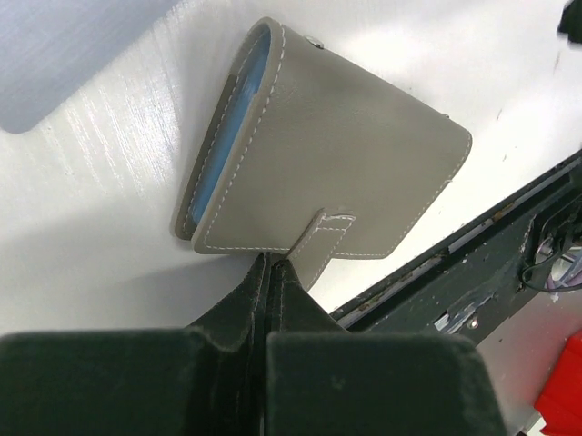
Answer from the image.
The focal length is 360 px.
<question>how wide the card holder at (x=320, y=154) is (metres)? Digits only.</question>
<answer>0.070</answer>
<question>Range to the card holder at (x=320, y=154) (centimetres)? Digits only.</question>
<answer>11.4</answer>
